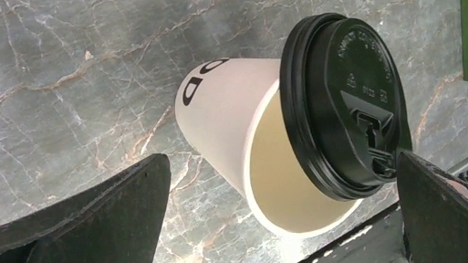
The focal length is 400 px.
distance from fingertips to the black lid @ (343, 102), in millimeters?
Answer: 37 mm
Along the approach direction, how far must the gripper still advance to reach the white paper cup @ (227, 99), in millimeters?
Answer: 41 mm
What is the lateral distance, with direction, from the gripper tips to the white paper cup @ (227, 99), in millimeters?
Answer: 25 mm to the left
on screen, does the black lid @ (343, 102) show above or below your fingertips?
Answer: above
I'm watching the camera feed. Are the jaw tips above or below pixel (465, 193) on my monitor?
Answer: above
